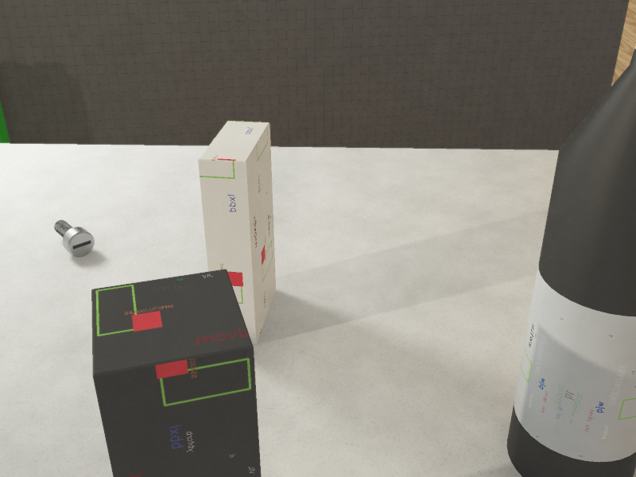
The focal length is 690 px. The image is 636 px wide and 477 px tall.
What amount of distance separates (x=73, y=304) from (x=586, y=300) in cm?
48.6

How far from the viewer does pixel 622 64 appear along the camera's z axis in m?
0.957

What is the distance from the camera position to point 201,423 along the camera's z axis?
0.309 metres

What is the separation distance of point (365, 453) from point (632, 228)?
25.3cm

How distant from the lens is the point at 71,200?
88.4cm

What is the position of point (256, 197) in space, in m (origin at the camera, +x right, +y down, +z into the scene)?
(-0.052, -0.034, 0.580)

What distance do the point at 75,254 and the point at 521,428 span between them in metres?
0.502

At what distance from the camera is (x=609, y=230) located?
1.231 feet

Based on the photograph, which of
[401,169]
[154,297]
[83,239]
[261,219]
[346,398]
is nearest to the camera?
[154,297]

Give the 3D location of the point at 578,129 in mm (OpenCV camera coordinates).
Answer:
(149, -63, 395)

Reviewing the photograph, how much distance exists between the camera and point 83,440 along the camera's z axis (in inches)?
20.48

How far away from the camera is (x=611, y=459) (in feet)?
1.470

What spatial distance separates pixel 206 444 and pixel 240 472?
0.089 feet

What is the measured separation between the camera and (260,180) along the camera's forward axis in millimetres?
591

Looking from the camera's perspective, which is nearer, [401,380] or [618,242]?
[618,242]

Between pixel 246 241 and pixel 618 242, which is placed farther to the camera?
pixel 246 241

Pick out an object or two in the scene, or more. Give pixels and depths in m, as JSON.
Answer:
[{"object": "box", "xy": [241, 215], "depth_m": 0.559}, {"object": "bolt", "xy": [75, 238], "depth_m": 0.744}]

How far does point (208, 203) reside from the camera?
0.558 m
